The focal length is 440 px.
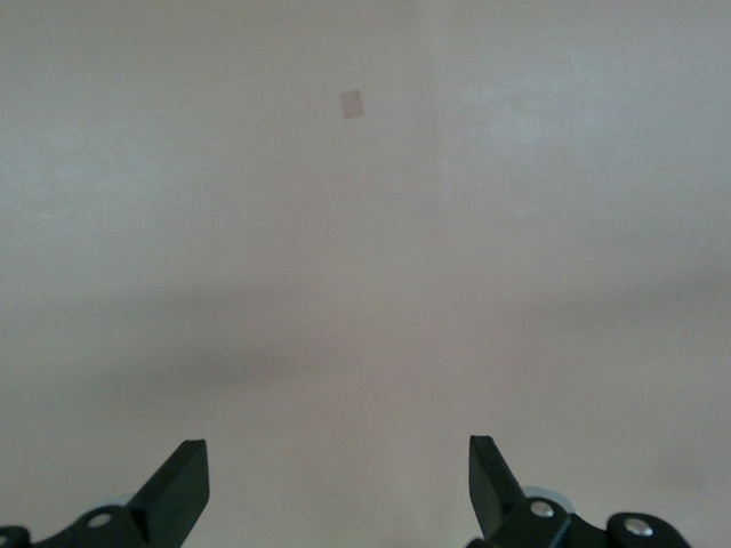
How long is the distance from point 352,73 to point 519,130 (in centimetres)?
21.0

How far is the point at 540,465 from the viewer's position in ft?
2.04

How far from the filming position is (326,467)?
24.00 inches

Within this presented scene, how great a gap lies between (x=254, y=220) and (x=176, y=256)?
0.11 meters

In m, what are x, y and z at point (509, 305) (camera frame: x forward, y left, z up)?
(0.574, -0.183, -0.034)

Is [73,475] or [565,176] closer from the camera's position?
[565,176]

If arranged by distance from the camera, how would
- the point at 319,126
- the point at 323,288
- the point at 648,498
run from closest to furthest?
the point at 319,126 < the point at 323,288 < the point at 648,498

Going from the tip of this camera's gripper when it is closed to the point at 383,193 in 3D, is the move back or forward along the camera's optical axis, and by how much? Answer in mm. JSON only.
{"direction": "forward", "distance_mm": 376}

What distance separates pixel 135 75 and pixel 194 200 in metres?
0.15

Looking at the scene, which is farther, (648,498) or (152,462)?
(648,498)

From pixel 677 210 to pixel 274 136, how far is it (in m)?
0.51

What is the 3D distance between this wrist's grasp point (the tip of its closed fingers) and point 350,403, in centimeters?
44.1

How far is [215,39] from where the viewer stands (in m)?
0.50

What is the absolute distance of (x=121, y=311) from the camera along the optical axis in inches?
21.86

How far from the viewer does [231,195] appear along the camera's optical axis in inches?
21.02

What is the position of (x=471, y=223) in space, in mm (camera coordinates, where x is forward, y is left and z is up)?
(552, -127, 69)

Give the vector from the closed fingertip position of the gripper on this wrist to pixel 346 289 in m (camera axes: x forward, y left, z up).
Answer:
(0.397, 0.018, 0.049)

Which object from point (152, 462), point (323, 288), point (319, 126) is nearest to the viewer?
point (319, 126)

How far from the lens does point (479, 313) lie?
575 mm

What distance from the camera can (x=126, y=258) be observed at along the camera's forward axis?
54.3 centimetres

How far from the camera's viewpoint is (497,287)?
0.57 metres

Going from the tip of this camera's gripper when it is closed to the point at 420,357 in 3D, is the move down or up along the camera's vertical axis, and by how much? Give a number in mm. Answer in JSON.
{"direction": "down", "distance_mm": 42}

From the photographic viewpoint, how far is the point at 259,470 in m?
0.61

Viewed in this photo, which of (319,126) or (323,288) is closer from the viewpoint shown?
(319,126)

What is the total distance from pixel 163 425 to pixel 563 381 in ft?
1.78

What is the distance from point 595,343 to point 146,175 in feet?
2.00

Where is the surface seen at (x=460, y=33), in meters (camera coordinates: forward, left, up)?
(0.509, -0.106, 0.284)
